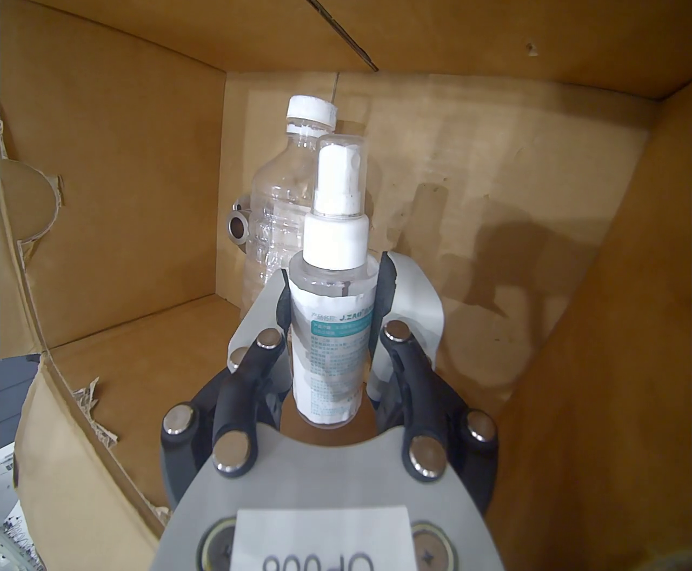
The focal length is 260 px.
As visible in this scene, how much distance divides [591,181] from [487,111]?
63 millimetres

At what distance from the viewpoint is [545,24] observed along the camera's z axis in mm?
77

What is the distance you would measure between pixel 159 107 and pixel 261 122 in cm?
7.5

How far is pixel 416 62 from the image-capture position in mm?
131

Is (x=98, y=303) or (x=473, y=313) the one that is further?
(x=98, y=303)

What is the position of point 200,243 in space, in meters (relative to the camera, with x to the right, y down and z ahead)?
(-0.130, -0.037, 0.255)

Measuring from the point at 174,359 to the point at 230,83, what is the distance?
0.236 m

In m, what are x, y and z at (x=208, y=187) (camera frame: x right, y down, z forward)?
(-0.116, -0.087, 0.242)

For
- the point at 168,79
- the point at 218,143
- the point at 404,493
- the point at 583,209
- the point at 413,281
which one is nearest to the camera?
the point at 404,493

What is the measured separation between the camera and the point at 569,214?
12.3 cm

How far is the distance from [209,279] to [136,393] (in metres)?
0.133

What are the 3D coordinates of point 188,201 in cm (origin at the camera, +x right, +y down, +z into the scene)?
(-12.9, -7.1, 23.2)

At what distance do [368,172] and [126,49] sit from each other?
7.11 inches

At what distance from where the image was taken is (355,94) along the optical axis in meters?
0.164

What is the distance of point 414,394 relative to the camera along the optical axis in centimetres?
6.9

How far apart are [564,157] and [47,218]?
0.307 metres

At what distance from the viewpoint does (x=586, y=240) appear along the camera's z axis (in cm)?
12.2

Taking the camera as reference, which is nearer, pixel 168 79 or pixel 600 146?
pixel 600 146

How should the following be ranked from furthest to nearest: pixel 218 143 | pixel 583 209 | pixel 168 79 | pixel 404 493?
pixel 218 143 → pixel 168 79 → pixel 583 209 → pixel 404 493

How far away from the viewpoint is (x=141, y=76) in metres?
0.170

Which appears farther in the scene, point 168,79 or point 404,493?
point 168,79

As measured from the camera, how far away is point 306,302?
0.330ft

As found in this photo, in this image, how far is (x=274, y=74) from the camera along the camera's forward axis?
0.630 ft
